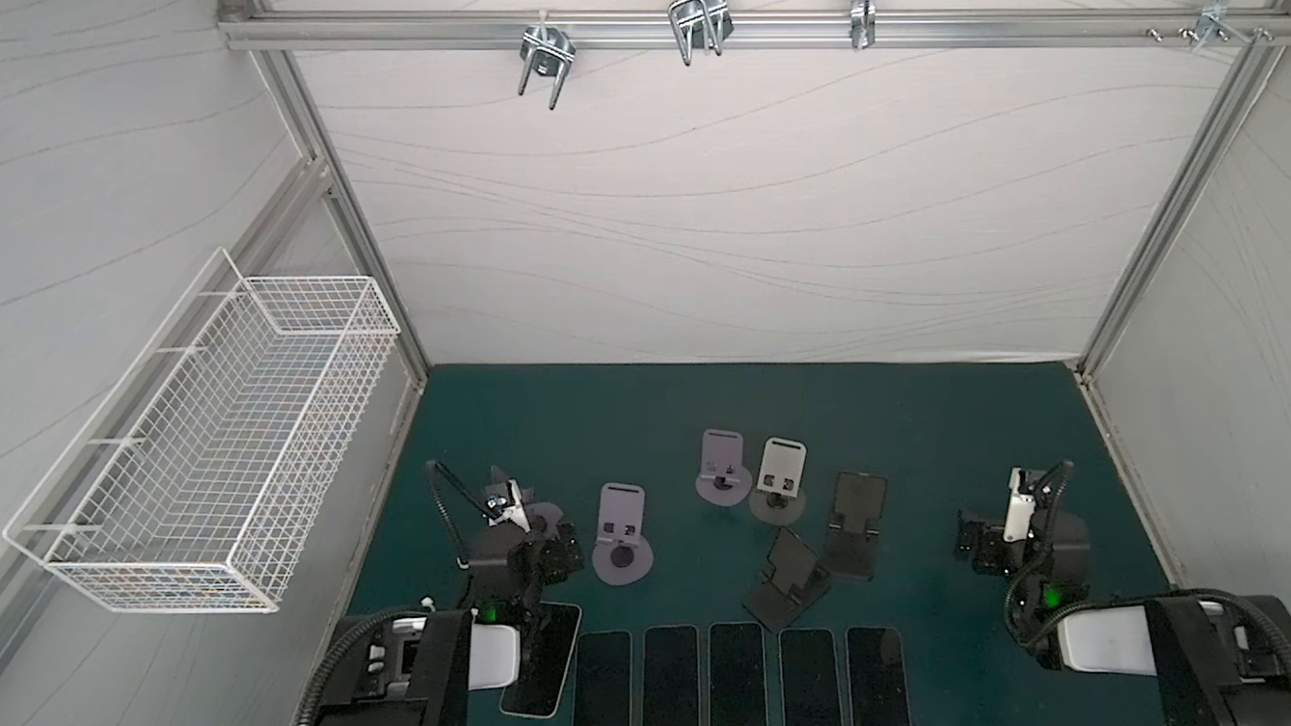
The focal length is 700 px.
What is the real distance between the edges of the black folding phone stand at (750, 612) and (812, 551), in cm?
13.3
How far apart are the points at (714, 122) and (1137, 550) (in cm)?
85.1
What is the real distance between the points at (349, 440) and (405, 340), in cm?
52.0
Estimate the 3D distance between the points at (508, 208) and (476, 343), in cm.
29.1
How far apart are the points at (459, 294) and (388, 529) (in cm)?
39.0
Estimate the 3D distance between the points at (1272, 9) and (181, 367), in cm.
125.5
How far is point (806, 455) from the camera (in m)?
1.004
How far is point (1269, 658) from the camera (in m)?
0.521
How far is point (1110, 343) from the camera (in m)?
1.217
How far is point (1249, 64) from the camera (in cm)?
86.7
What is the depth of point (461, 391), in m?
1.221
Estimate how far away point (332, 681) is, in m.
0.458
